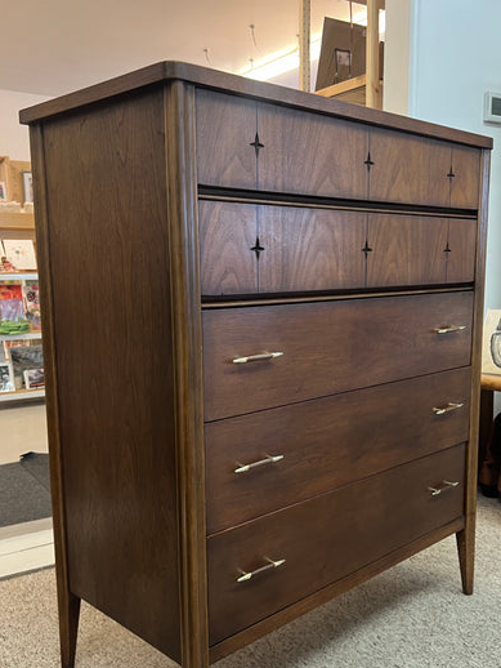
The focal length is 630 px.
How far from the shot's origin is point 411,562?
2.00 m

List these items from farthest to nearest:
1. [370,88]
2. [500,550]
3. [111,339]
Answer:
[370,88]
[500,550]
[111,339]

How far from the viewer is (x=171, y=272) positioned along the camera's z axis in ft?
3.50

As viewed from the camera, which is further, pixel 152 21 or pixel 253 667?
pixel 152 21

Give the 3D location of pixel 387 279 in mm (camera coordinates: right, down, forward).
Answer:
(313, -125, 1453)

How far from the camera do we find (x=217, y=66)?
639cm

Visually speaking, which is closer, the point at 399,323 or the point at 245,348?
the point at 245,348

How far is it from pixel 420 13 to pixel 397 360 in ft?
4.83

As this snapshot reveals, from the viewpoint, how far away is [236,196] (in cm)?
113

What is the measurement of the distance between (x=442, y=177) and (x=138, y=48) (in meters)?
5.03

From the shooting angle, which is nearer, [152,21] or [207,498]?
[207,498]

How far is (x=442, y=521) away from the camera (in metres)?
1.70

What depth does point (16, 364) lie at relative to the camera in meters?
4.56

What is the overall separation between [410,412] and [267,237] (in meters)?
0.64

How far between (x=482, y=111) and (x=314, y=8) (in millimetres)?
2855

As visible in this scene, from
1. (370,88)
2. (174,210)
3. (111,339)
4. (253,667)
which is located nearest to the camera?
(174,210)

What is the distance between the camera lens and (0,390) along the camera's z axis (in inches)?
176

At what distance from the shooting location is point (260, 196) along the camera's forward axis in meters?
1.17

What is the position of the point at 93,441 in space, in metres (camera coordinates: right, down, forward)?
(-0.33, 0.22, 1.32)

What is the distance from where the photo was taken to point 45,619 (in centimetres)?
172

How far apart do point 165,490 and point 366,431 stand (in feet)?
1.69

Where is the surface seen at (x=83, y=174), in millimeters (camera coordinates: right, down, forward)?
(-322, -305, 1257)

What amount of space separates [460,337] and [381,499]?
50 centimetres
